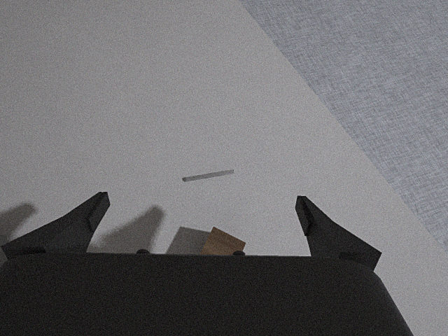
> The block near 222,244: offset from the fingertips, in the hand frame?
Approximately 1.1 cm right, 6.4 cm down and 2.7 cm forward.
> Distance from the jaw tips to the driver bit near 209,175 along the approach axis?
Around 9.6 cm to go.
